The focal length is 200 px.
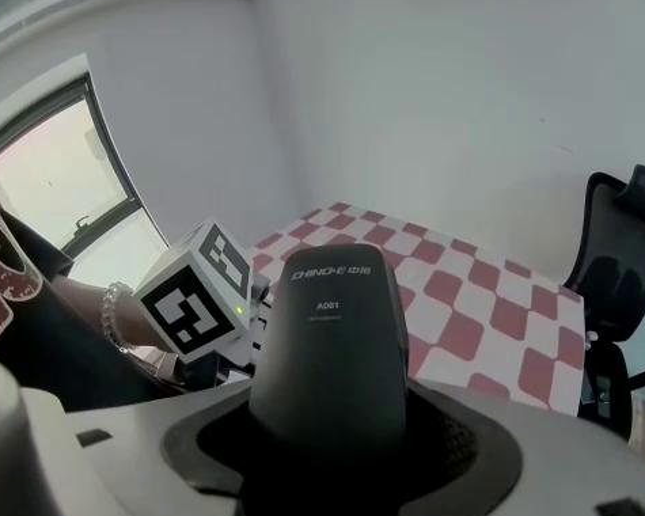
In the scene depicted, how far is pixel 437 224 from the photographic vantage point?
1.011 metres

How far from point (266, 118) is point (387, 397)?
1671 millimetres

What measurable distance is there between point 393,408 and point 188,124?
1456 millimetres

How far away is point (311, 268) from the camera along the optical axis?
10.3cm

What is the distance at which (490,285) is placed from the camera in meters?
0.342

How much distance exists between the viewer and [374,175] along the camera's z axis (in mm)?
1121

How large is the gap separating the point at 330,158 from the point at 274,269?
3.376 feet

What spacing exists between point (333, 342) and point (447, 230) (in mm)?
1141

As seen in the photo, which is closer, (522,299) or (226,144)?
(522,299)

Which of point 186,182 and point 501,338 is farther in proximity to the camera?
point 186,182

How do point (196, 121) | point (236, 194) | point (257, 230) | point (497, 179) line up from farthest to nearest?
point (257, 230), point (236, 194), point (196, 121), point (497, 179)

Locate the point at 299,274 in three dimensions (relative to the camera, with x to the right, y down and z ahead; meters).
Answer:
(-0.012, 0.008, 0.102)

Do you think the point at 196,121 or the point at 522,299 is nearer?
the point at 522,299

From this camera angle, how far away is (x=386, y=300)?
8.8 centimetres

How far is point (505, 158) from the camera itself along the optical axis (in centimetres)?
62.0

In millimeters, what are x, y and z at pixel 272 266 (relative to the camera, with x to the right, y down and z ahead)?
(-125, 21, 504)

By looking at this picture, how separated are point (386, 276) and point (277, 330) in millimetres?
57

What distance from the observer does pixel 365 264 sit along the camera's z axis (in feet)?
0.327

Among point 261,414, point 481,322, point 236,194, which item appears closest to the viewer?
point 261,414

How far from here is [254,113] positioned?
1.225 metres

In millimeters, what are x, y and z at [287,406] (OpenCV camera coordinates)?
(-13, 52, 62)

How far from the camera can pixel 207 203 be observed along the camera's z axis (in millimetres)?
1223

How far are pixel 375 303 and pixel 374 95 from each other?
113.7cm
